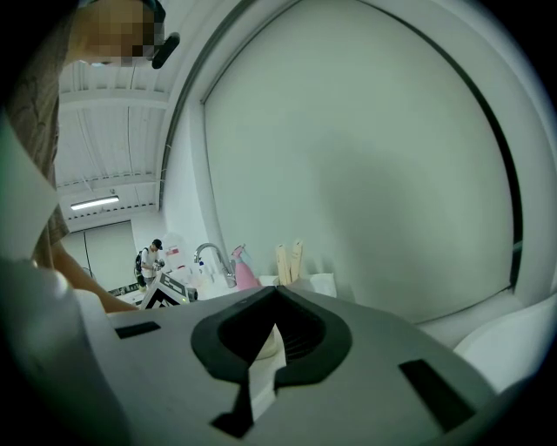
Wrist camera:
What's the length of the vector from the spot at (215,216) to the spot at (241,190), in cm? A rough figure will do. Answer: approximately 33 centimeters
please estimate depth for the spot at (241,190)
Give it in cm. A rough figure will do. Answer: approximately 80 centimeters
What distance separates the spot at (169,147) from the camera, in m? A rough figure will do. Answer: approximately 1.69 meters
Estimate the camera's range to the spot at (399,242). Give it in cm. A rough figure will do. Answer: approximately 34 centimeters
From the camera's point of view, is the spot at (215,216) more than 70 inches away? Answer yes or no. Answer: no
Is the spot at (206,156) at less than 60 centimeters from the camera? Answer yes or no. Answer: no
